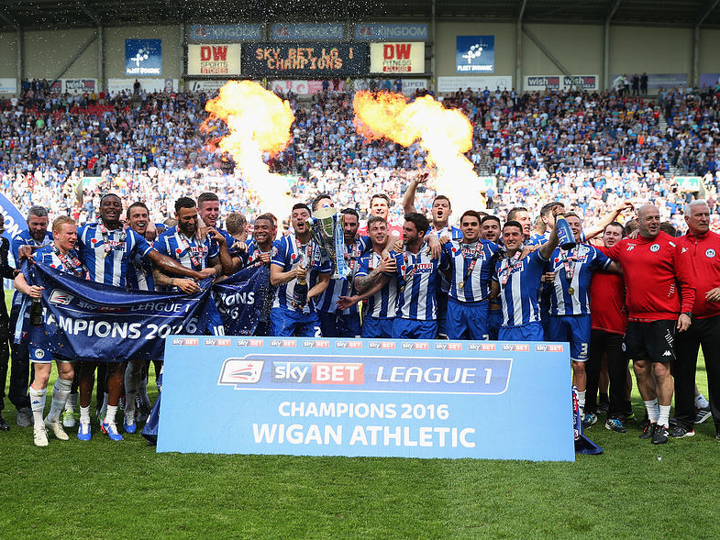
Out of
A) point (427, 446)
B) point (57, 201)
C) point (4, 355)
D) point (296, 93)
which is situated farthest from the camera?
point (296, 93)

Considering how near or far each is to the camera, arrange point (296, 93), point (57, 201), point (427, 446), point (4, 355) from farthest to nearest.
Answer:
point (296, 93) → point (57, 201) → point (4, 355) → point (427, 446)

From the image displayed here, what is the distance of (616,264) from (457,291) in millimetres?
1640

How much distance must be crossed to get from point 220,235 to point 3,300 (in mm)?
2219

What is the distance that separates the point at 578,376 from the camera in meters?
7.19

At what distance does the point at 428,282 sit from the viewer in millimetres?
6878

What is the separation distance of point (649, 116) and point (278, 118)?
58.7ft

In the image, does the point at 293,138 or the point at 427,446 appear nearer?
the point at 427,446

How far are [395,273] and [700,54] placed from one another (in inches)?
1488

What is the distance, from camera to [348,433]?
5.86 m

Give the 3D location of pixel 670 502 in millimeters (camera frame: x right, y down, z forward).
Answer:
(2053, 1543, 4996)

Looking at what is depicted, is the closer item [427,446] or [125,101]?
[427,446]

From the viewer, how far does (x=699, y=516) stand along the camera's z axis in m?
4.73

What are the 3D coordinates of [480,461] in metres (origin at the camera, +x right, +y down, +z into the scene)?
(0.92, 1.47, 5.74)

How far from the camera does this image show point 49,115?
38.3 meters

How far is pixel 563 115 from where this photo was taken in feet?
119

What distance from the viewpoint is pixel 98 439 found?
6.52m

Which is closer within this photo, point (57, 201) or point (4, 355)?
point (4, 355)

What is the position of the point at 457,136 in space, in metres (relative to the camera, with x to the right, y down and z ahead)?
(4.41, -6.08, 34.03)

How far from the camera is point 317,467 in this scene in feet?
18.4

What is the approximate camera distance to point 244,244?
24.4 feet

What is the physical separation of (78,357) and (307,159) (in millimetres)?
27788

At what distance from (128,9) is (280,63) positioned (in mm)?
8118
